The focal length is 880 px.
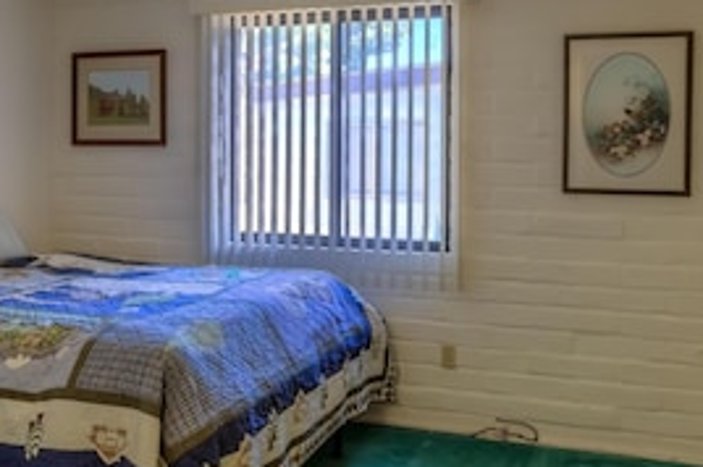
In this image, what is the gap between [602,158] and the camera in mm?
4200

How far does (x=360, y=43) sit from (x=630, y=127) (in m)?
1.33

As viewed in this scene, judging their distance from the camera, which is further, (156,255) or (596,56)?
(156,255)

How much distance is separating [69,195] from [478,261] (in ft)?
7.82

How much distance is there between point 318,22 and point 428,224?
3.84ft

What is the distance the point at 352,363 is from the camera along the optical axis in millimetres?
3930

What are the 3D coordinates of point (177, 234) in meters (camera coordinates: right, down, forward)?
(-0.98, 0.00, 4.85)

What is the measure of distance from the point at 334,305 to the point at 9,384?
60.2 inches

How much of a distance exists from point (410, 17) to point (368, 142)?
661mm

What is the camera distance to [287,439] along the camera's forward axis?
10.4 feet

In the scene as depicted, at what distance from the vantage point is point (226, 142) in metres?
4.68

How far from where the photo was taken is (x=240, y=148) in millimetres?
4660

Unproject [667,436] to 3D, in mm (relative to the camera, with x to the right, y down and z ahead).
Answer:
(1391, 884, 4228)

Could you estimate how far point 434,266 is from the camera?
443cm

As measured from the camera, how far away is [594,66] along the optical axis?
13.7 feet

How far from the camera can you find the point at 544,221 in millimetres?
4321

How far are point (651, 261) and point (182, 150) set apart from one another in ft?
8.00

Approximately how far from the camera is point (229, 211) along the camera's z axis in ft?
15.5

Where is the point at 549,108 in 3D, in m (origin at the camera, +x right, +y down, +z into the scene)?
(0.93, -0.60, 4.26)
